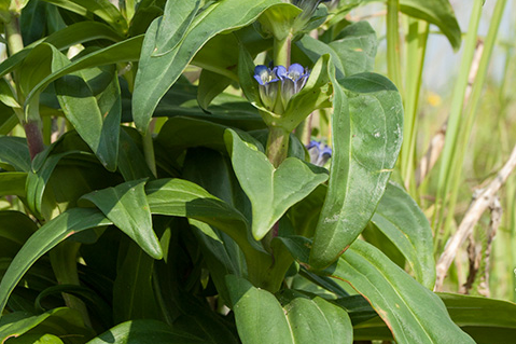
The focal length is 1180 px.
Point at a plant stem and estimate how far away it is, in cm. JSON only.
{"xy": [27, 108], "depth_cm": 48.5}
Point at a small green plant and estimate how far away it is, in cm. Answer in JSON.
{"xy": [161, 209], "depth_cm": 42.8}
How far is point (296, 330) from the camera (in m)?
0.42
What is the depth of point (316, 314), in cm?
42.3
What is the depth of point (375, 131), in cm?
41.5
